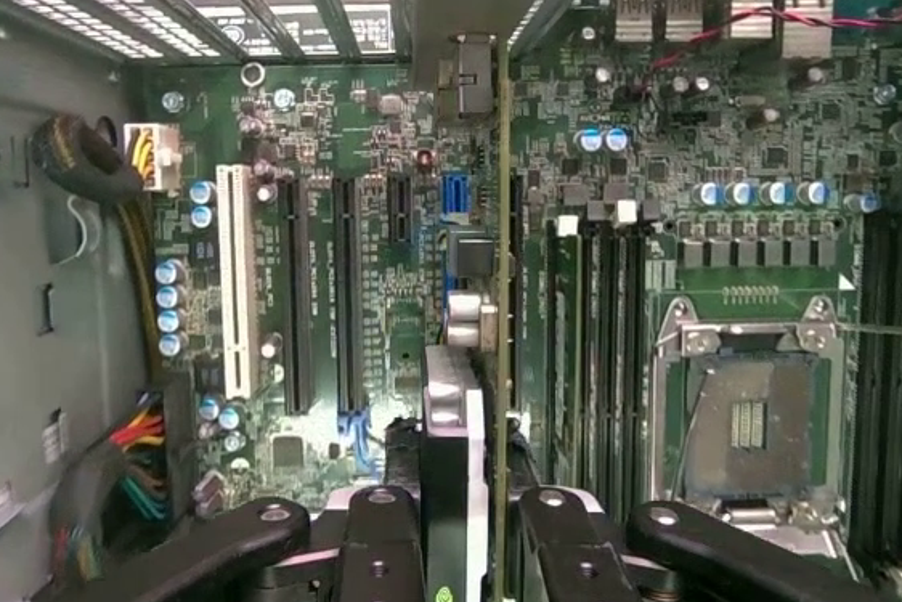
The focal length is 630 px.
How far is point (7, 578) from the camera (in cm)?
16.3
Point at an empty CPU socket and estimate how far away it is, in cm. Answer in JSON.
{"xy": [750, 421], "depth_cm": 24.9}
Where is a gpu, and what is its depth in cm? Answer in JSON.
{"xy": [461, 469], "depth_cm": 11.8}
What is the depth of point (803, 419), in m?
0.248
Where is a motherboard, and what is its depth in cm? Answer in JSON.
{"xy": [374, 132], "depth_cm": 23.9}
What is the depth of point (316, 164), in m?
0.239
